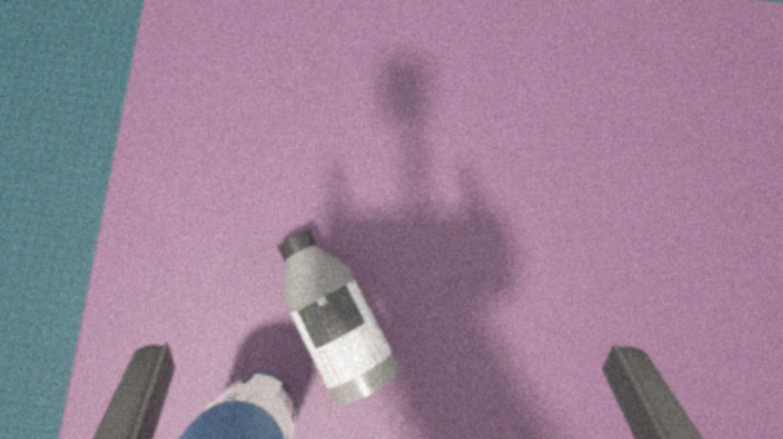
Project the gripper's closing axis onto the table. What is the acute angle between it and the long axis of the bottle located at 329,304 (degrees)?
~62 degrees
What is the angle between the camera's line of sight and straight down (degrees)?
~11 degrees
